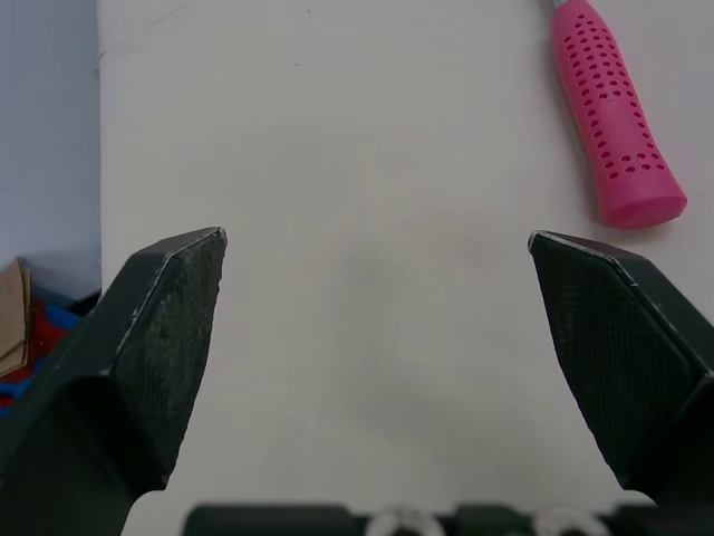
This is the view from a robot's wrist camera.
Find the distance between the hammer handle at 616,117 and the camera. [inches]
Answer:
Approx. 6.1 inches
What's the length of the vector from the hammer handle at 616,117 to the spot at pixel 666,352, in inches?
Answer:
Approx. 4.9 inches
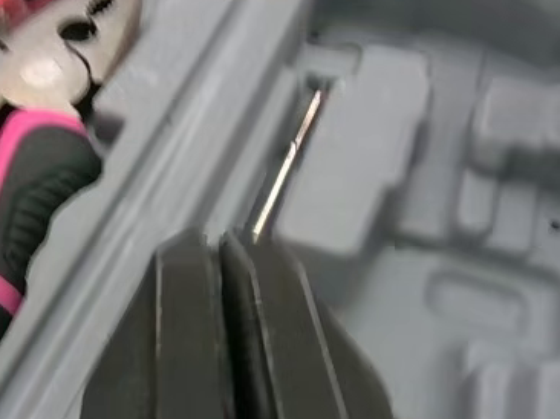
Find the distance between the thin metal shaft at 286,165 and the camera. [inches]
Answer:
Approx. 5.0 inches
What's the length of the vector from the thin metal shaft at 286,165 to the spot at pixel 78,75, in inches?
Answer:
Approx. 2.1 inches
